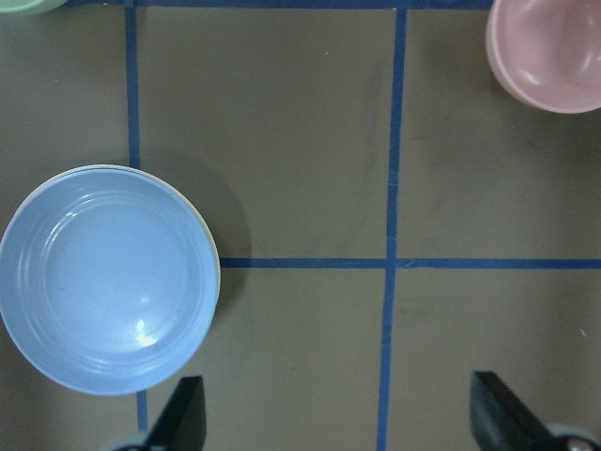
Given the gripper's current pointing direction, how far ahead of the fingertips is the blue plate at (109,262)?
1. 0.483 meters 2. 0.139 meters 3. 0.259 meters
3. 0.259 meters

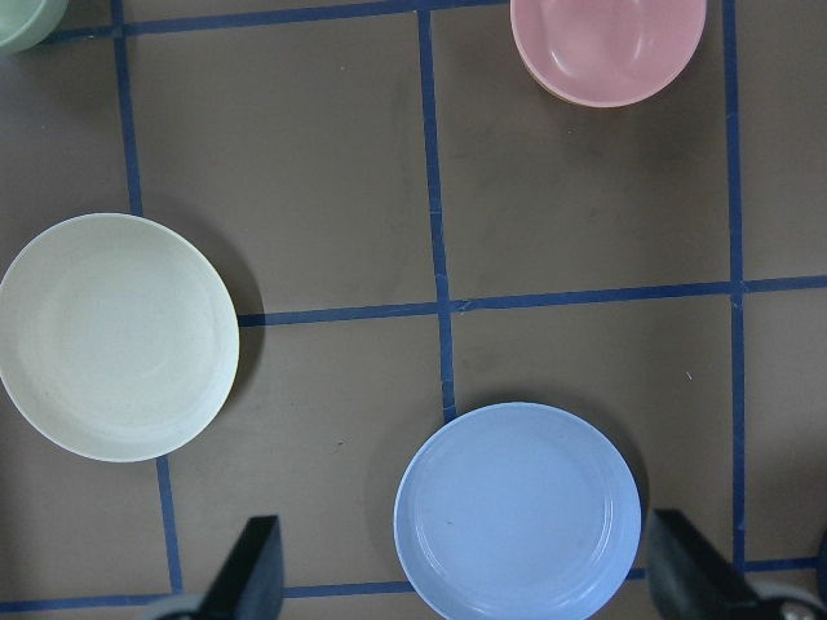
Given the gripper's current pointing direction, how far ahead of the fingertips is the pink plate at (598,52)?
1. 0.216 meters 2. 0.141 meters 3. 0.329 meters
3. 0.329 meters

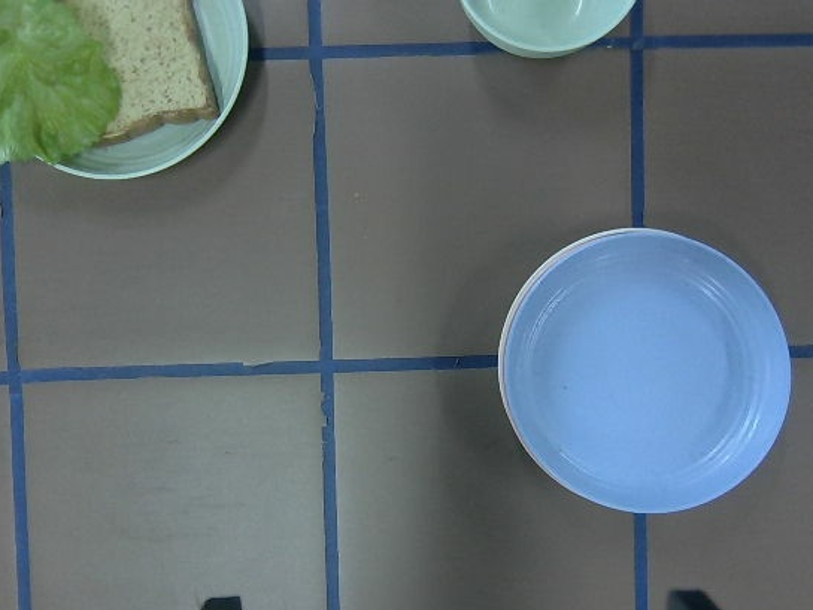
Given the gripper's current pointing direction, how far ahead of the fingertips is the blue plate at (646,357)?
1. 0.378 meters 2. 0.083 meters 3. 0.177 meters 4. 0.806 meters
1. 0.378 meters

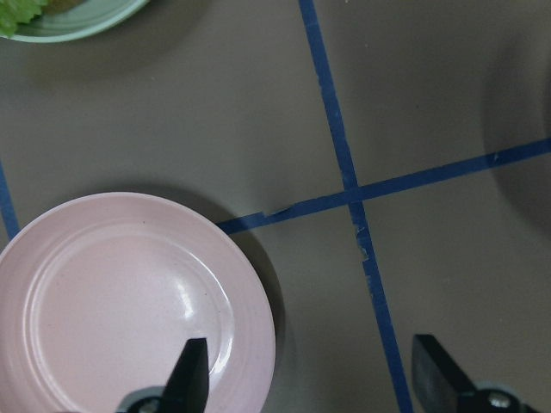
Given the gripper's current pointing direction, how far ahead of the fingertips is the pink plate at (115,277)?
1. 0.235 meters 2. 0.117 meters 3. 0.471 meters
2. 0.117 meters

